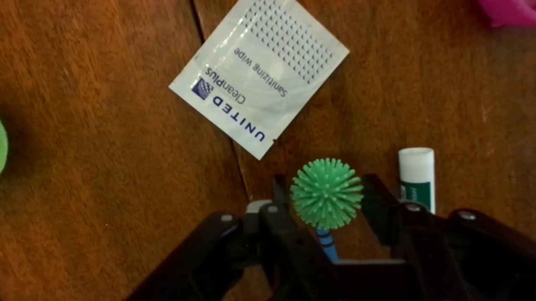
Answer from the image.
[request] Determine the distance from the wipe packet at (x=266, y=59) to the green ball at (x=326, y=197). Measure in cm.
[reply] Roughly 8.2 cm.
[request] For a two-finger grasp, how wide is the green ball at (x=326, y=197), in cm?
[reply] That'd be about 3.7 cm.
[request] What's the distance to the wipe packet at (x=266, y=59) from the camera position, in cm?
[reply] I'd say 16.9 cm.
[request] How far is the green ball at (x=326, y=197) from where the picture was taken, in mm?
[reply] That's 160 mm.
